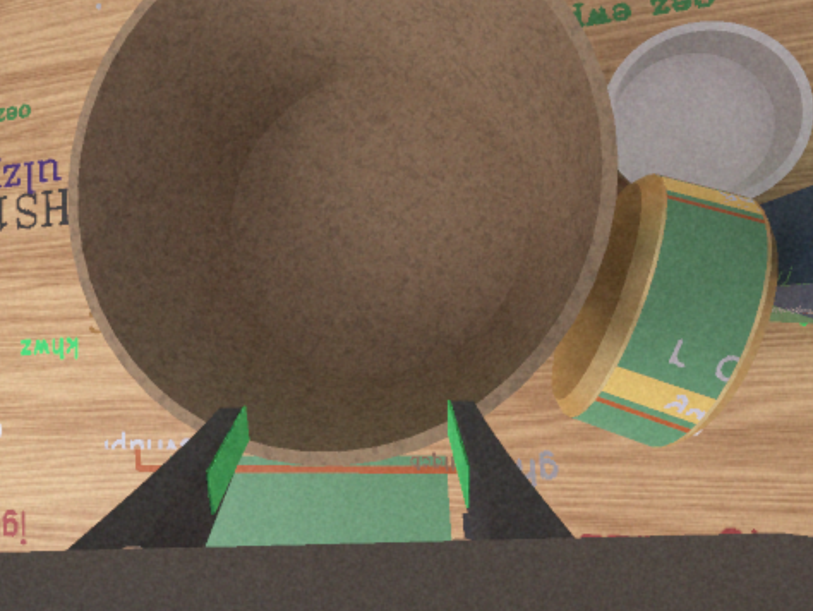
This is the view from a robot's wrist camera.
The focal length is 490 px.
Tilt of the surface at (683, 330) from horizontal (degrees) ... 8
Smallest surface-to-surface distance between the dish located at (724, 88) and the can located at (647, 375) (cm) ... 1
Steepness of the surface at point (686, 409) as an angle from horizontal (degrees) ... 37
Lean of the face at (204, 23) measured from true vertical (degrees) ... 3
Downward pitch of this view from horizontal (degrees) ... 82
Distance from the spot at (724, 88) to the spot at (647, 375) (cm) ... 14
